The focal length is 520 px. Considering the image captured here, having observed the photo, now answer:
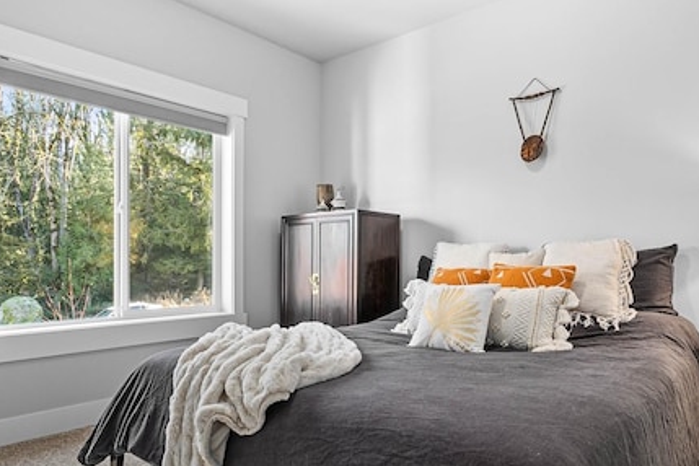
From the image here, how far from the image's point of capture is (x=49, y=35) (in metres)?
3.00

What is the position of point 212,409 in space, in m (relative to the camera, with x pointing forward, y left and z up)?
(1.49, 0.39, -0.51)

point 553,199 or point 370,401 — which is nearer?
point 370,401

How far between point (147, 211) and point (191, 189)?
1.21 feet

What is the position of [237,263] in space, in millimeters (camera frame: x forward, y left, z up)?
(3802, 809, -226)

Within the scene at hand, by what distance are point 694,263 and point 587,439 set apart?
197 cm

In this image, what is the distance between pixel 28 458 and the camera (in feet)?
8.18

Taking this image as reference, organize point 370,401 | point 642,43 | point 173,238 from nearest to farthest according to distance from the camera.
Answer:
1. point 370,401
2. point 642,43
3. point 173,238

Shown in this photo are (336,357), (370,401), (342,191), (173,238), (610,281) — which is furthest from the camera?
(342,191)

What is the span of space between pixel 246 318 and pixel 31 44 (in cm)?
210

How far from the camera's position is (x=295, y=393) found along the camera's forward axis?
1.48 meters

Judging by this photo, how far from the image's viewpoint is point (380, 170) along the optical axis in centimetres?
404

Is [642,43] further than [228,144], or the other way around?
[228,144]

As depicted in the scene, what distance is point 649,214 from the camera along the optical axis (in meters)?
2.78

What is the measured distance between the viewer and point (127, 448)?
1825mm

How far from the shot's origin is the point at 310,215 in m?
3.80

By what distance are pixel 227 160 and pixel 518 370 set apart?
2.81 meters

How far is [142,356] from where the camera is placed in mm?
3314

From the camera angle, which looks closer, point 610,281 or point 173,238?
point 610,281

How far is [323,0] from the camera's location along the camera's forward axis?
11.6 feet

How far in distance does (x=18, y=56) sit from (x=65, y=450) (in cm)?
204

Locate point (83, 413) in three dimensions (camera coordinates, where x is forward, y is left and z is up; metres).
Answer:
(3.00, 1.52, -1.04)

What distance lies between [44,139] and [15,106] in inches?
8.2
